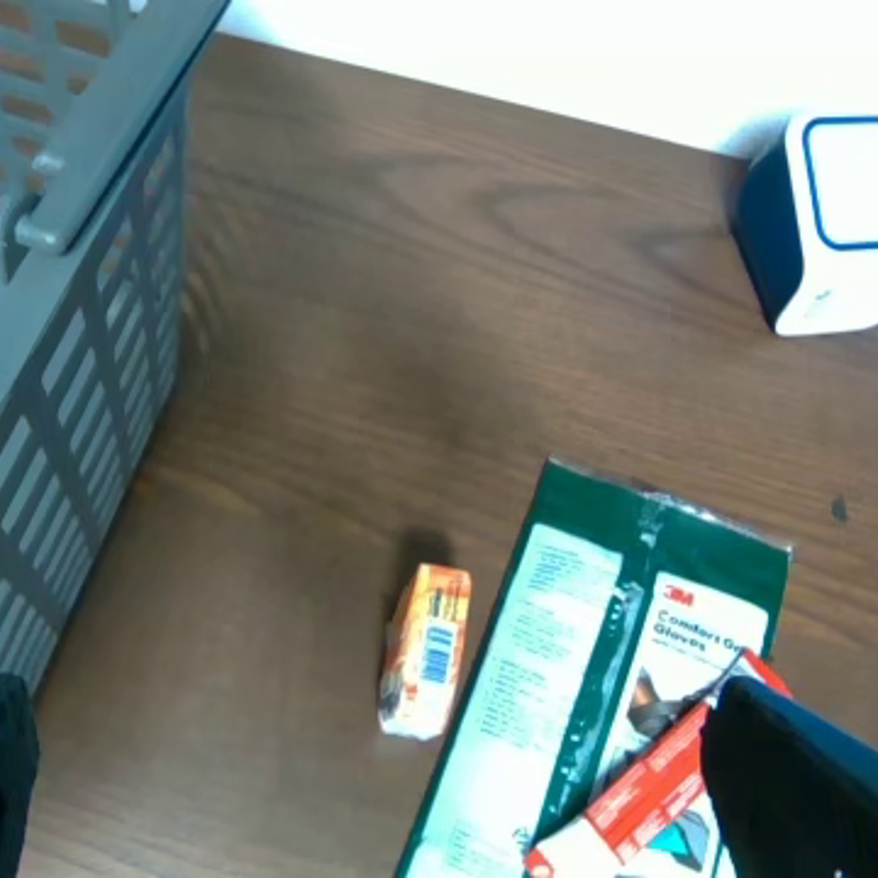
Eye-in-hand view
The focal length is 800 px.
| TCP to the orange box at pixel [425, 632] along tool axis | 21.7 cm |
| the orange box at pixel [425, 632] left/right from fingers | right: 3.0 cm |
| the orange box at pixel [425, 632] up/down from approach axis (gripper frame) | down: 16.8 cm |
